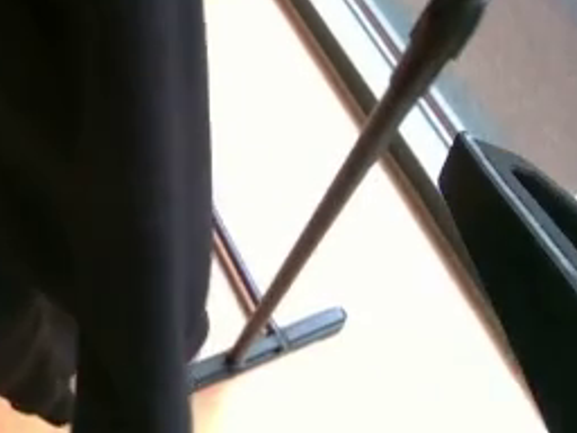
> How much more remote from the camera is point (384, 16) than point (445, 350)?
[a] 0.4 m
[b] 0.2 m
[b]
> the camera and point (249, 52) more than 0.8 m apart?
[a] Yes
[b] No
[a]
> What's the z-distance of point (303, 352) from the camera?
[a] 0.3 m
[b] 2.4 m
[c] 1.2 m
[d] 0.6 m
[c]
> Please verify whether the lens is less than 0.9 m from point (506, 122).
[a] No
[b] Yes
[a]
